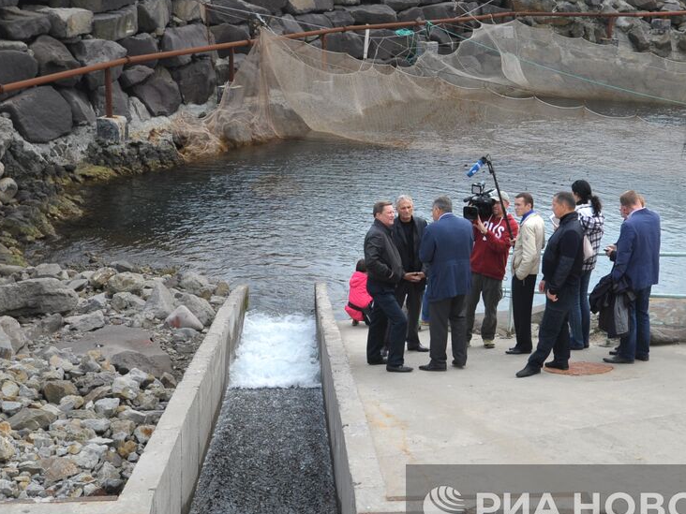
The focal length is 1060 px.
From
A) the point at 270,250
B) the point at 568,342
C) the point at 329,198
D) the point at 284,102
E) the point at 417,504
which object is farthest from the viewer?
the point at 284,102

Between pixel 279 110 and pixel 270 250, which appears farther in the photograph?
pixel 279 110

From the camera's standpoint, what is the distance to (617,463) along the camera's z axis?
6.91 metres

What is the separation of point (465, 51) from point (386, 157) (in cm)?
519

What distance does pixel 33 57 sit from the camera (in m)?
20.7

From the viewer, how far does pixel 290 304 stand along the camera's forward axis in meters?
13.4

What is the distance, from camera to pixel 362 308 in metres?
11.2

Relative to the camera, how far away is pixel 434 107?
841 inches

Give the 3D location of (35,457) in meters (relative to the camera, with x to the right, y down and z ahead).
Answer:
(-2.19, 1.43, 7.69)

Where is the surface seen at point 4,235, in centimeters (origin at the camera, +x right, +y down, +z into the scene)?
(-505, -32, 1616)

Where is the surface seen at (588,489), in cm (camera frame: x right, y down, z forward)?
(153, 145, 652)

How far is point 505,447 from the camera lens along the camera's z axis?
7.25 meters

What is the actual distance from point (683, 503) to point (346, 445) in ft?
7.33

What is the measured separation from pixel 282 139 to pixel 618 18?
1785 centimetres

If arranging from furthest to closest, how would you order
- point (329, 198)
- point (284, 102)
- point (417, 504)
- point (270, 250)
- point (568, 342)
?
1. point (284, 102)
2. point (329, 198)
3. point (270, 250)
4. point (568, 342)
5. point (417, 504)

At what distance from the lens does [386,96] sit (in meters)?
21.7

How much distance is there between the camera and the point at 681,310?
35.9 feet

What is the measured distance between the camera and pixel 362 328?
38.2ft

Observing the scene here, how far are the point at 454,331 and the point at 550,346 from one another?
93 centimetres

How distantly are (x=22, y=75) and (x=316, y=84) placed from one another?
5690mm

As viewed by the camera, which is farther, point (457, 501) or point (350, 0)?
point (350, 0)

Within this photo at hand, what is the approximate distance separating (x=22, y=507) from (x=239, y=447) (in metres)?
3.10

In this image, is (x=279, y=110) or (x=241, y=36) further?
(x=241, y=36)
